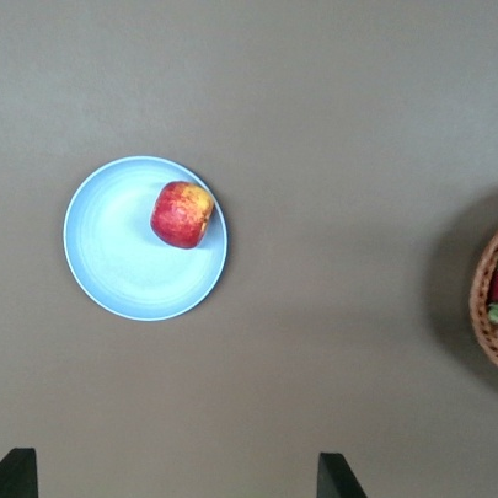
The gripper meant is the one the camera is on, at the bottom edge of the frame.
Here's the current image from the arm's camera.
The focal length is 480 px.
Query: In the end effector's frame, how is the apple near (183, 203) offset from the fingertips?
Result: left: 1.6 centimetres, up: 13.5 centimetres, forward: 36.1 centimetres
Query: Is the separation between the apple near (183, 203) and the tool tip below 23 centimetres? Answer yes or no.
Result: no
